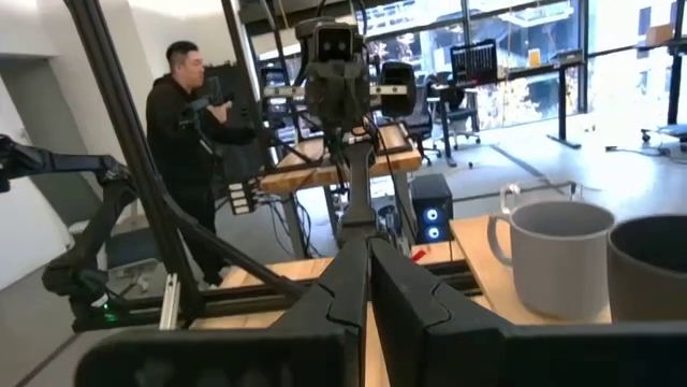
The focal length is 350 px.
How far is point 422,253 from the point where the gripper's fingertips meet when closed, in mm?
682

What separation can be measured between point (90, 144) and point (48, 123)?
422mm

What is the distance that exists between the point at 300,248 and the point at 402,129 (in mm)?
972

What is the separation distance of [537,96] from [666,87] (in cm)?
126.5

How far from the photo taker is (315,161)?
1.792 metres

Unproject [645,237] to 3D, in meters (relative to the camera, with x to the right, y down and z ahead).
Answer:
(0.194, 0.029, 0.221)

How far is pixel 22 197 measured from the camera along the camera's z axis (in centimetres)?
338.4

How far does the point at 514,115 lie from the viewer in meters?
4.400

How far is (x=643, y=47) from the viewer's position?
3530 millimetres

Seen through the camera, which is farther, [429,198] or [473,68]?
[473,68]

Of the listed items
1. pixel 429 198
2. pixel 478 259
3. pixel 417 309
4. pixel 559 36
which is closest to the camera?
pixel 417 309

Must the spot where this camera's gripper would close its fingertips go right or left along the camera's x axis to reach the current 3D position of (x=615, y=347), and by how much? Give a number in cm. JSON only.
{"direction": "right", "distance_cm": 1.8}

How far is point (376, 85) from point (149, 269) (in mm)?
1949

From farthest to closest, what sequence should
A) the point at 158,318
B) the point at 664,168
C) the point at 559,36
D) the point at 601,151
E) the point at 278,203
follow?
1. the point at 559,36
2. the point at 601,151
3. the point at 664,168
4. the point at 278,203
5. the point at 158,318

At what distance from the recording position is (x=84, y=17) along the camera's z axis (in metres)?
0.529

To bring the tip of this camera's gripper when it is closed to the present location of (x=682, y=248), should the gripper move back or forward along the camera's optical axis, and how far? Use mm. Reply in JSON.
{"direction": "forward", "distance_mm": 108}

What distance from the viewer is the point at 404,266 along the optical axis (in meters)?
0.084

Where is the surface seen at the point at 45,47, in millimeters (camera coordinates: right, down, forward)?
(-3174, -1541, 3713)

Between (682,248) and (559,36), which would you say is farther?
(559,36)

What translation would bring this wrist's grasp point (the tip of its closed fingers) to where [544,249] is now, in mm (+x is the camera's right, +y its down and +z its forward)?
(168, 32, 195)

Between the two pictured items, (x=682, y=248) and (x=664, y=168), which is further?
(x=664, y=168)

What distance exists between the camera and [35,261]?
3409 mm

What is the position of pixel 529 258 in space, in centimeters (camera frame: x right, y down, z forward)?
(17.3, 6.1, 32.0)

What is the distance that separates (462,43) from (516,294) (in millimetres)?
4527

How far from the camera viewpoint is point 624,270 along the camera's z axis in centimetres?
19.5

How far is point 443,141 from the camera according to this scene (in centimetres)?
436.7

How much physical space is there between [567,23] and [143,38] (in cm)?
487.3
